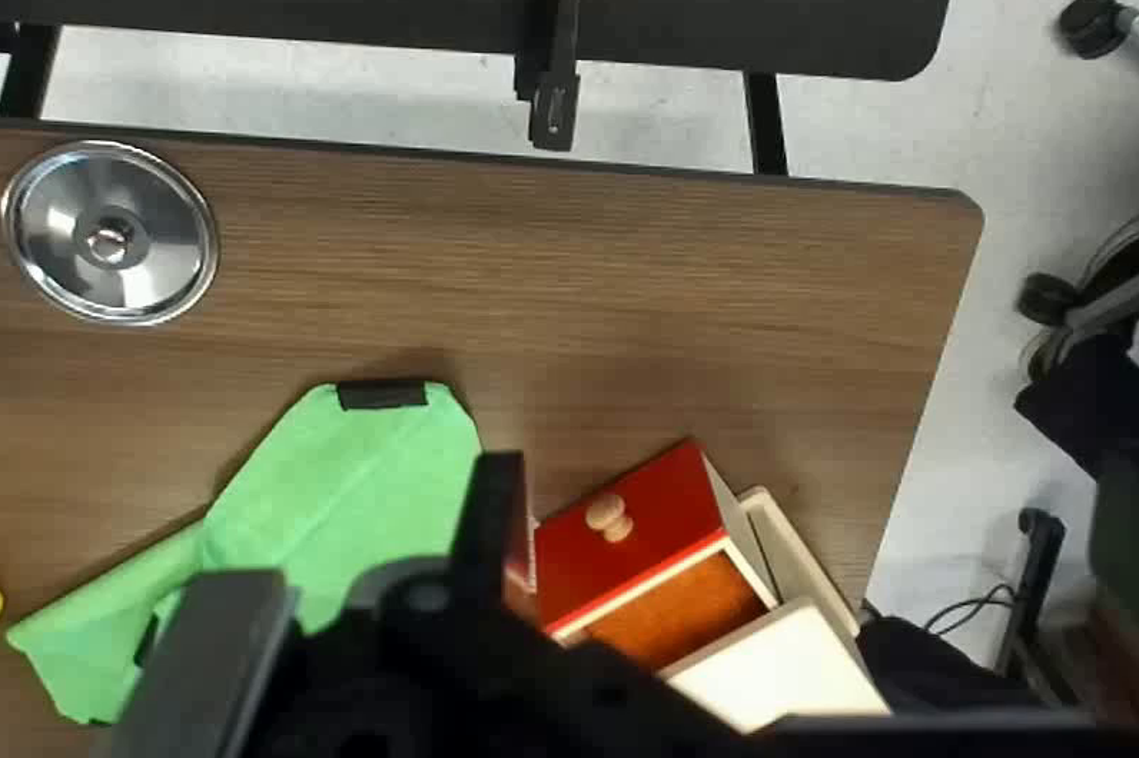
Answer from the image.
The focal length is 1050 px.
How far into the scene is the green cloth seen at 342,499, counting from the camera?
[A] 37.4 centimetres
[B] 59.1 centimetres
[B] 59.1 centimetres
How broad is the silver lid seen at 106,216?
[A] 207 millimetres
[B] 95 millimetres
[B] 95 millimetres
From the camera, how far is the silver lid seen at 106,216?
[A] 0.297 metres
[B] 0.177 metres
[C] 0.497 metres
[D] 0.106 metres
[C] 0.497 metres
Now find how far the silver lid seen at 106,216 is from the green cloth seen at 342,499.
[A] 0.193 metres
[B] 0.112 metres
[A] 0.193 metres
